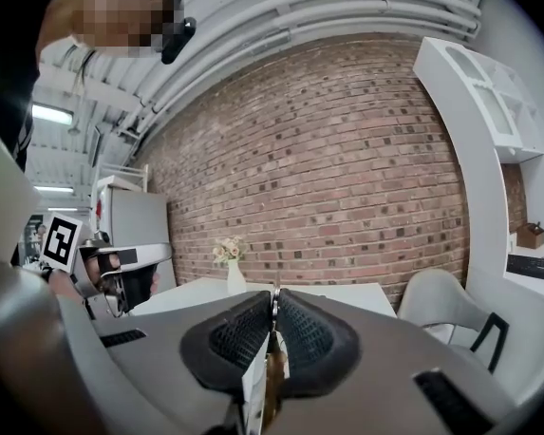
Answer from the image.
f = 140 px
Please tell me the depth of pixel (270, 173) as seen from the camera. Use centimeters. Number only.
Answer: 87.5
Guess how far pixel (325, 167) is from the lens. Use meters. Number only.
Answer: 0.746
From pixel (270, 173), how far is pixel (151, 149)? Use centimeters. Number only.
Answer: 202.6
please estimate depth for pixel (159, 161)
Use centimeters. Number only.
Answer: 148.0
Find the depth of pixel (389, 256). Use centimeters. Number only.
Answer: 60.6
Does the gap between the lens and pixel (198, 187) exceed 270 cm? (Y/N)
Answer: N.
